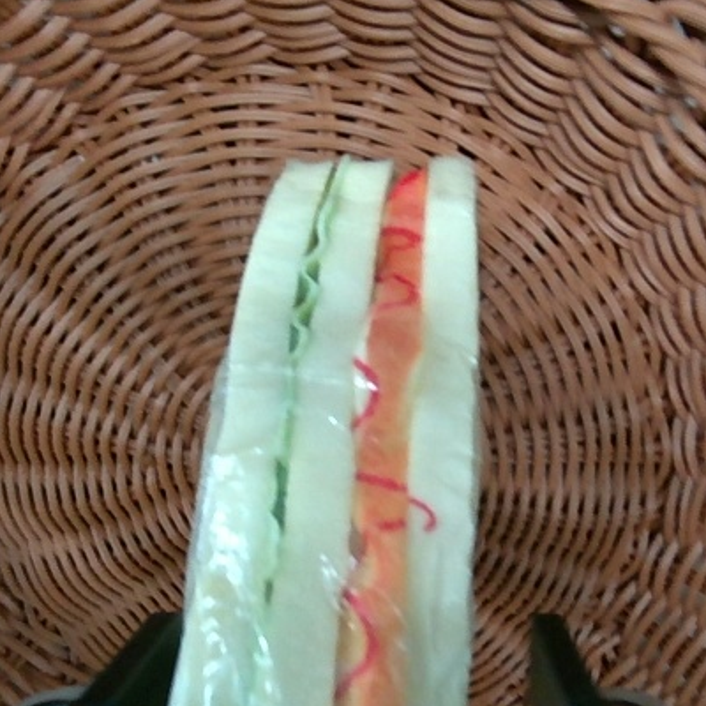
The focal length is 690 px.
Scanning this photo from bottom to top, which of the basket weave seen at (690, 334) or the sandwich seen at (346, 510) do you reach last?
=> the basket weave
A robot must accept the correct claim about distance to the camera. Which does it accept: the sandwich seen at (346, 510) is nearer or the basket weave seen at (690, 334) is nearer?
=> the sandwich is nearer
Looking from the camera, where would a wedge on the sandwich seen at (346, 510) stop it from drifting sideways into the basket weave seen at (690, 334), right or left?
=> right
Suppose the frame gets spun around a half turn. Would the sandwich seen at (346, 510) then be to the left or right of the basket weave seen at (690, 334)?
=> right
Which fits the blank to make this true, closer to or farther from: 'the basket weave seen at (690, 334) is ___ the camera than the sandwich seen at (346, 510)'?
=> farther from
